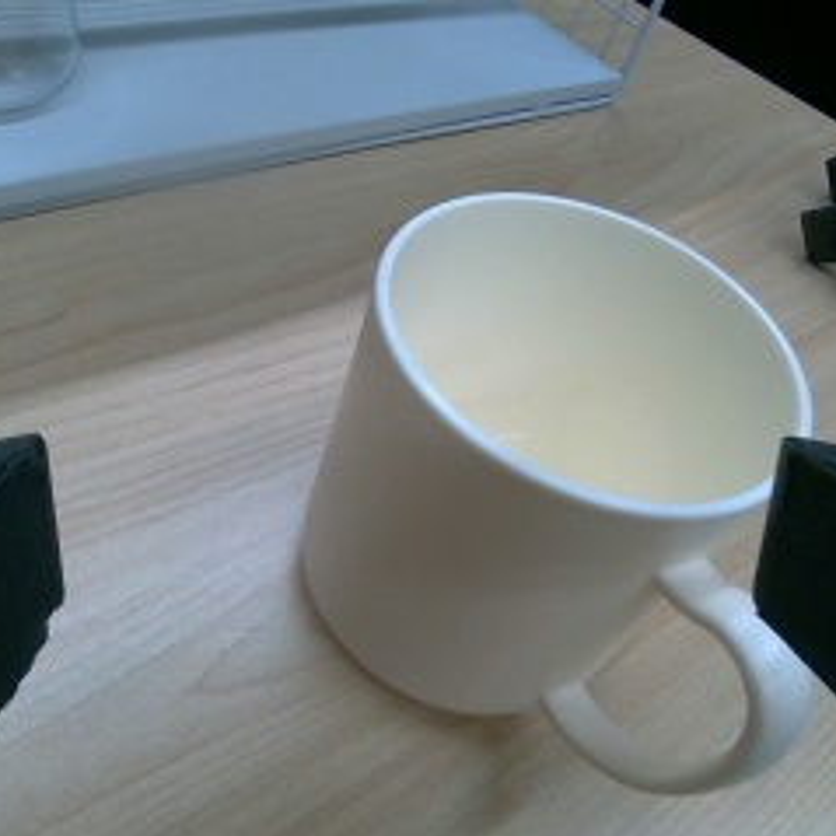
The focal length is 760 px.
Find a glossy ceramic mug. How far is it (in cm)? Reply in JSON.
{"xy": [515, 508], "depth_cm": 11.8}
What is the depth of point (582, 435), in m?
0.198
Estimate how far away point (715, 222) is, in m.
0.352
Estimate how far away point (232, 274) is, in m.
0.268
